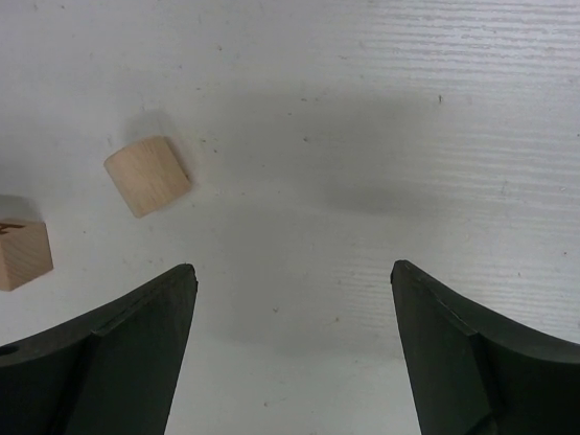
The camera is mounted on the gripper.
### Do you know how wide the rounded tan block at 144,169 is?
2.8 cm

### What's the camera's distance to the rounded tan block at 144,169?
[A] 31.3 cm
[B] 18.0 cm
B

